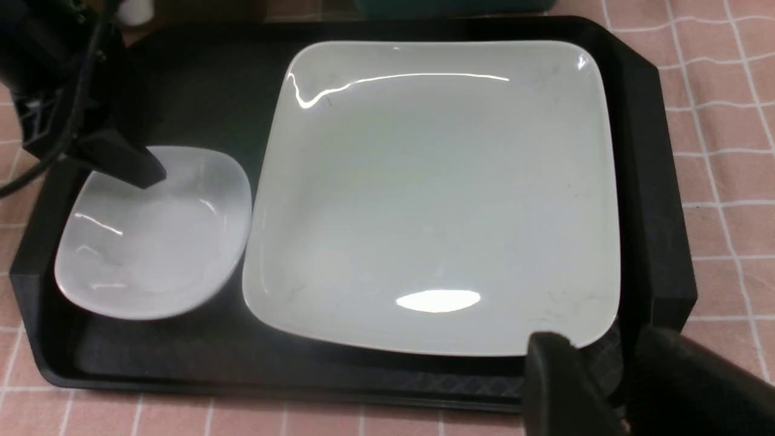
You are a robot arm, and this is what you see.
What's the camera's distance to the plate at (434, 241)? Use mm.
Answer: ~372 mm
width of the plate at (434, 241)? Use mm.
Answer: ~240 mm
